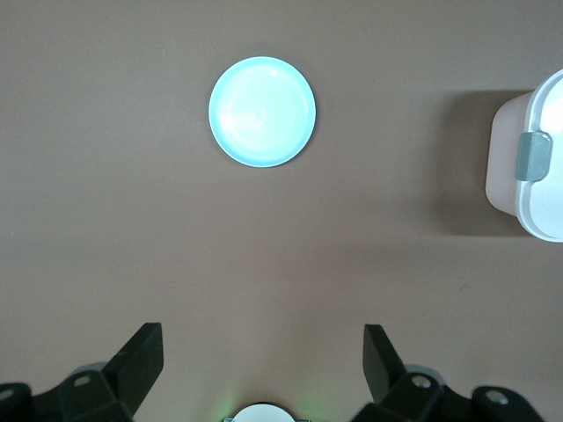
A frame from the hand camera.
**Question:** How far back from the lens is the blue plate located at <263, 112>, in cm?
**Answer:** 59.9 centimetres

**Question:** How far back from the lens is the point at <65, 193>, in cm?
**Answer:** 64.4 centimetres

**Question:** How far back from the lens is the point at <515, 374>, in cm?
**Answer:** 68.1 centimetres

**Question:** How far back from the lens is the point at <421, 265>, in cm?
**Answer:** 64.5 centimetres

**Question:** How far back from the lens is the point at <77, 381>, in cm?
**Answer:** 10.3 centimetres

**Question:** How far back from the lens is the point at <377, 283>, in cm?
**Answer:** 65.5 centimetres

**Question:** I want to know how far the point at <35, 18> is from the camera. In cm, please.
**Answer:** 58.9 centimetres

